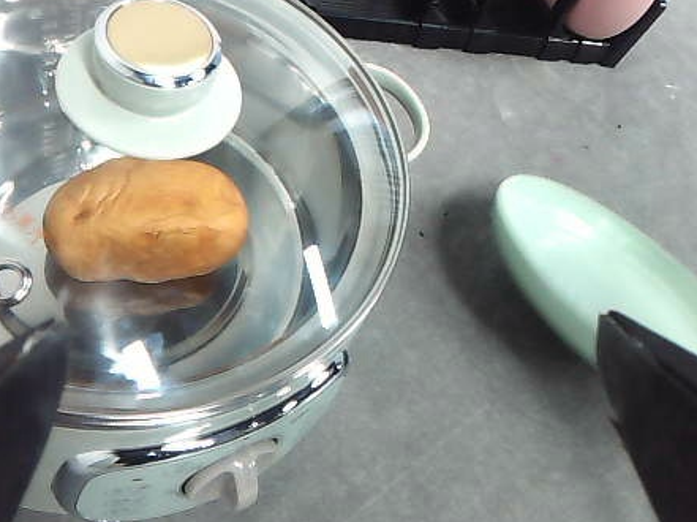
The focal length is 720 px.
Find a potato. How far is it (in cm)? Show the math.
Location: (130, 219)
Edges: (45, 218), (247, 223)
Apparent size = √((247 − 45)² + (223 − 218)²) = 202 px
Actual size ≈ 9.2 cm
Depth = focal length × actual size / apparent size = 720 × 9.2 / 202 = 32.8 cm
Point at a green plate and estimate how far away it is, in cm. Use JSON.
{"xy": [580, 261], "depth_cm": 49.6}
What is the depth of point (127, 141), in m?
0.265
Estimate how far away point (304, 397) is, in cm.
28.3
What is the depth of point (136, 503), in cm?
27.8
